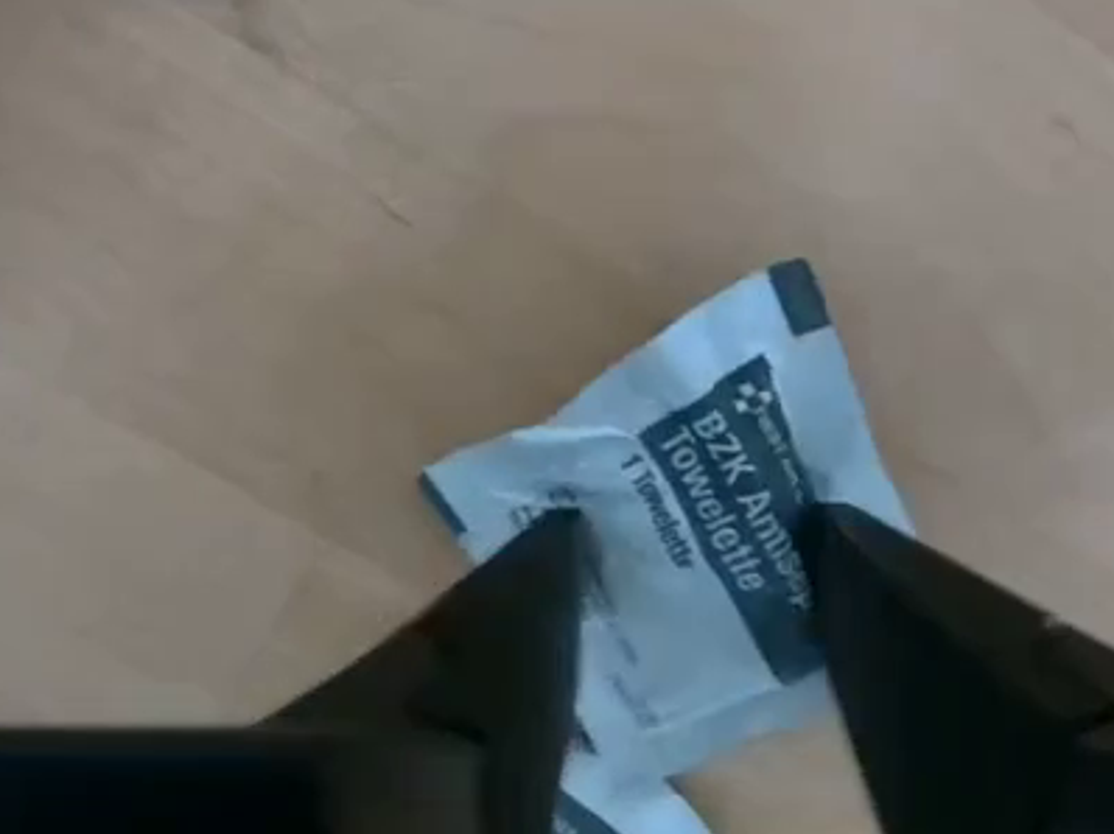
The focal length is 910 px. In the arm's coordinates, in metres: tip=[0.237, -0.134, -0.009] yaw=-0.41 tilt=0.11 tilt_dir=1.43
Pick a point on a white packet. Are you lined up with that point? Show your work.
White packet: at (709, 435)
Where the gripper would land: (695, 539)
Error right in the image ≈ 0.000 m
Error up in the image ≈ 0.017 m
Image right, in the arm's axes = (cos(yaw), sin(yaw)) = (cos(-0.41), sin(-0.41)) = (0.917, -0.399)
Image up, in the arm's axes = (-sin(yaw), cos(yaw)) = (0.399, 0.917)
Move = error right × image right + error up × image up = 0.000 × (0.917, -0.399) + 0.017 × (0.399, 0.917) = (0.007, 0.016) m
Goal = tip + move = (0.237, -0.134) + (0.007, 0.016) = (0.244, -0.118) m
Distance to move = √(0.007² + 0.016²) = 0.017 m
Lined up (within 0.02 m)? 0.017 < 0.02, so yes
